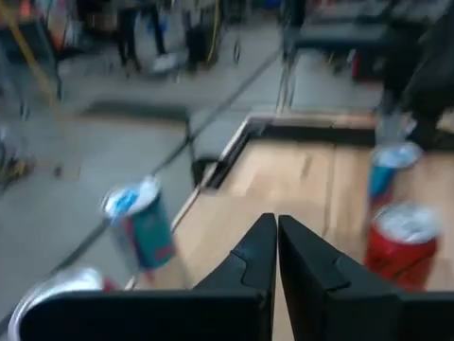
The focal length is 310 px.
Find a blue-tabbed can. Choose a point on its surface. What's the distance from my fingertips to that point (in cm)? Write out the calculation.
Where the fingertips would meet: pixel (277, 226), depth ~ 11.0 cm
Blue-tabbed can: pixel (133, 204), depth ~ 25.8 cm
Ahead = object depth - fingertip depth = 25.8 - 11.0 = 14.8 cm
Right of the fingertips ~ -10.7 cm
Down from the fingertips ~ 0.7 cm
Total distance = sqrt(ahead**2 + right**2 + down**2) = sqrt(14.8**2 + (-10.7)**2 + 0.7**2) = 18.3 cm
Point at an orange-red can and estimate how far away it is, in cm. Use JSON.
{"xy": [402, 246], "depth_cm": 27.4}
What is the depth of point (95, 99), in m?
3.620
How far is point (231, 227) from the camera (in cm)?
41.6
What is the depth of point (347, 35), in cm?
91.4
